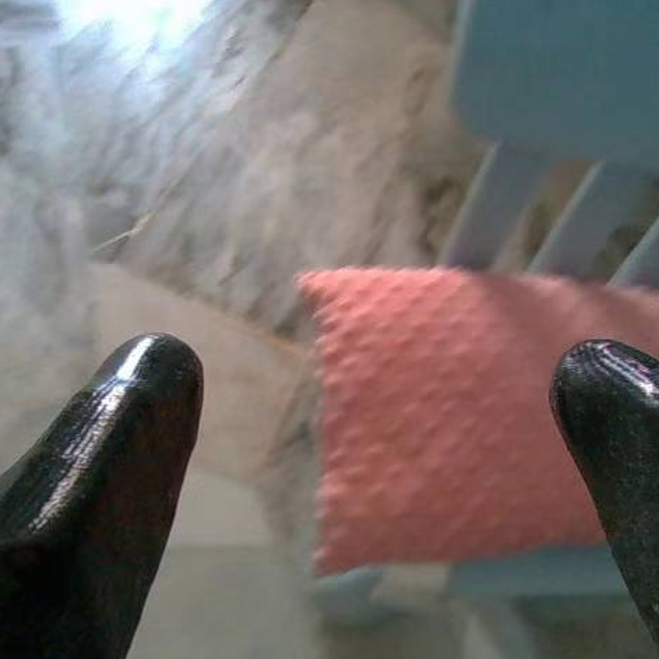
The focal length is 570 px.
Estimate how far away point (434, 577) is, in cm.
40.4
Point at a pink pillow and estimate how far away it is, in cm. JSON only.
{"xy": [447, 467], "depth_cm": 39.4}
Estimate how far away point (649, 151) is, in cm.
42.6
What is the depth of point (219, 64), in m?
1.03
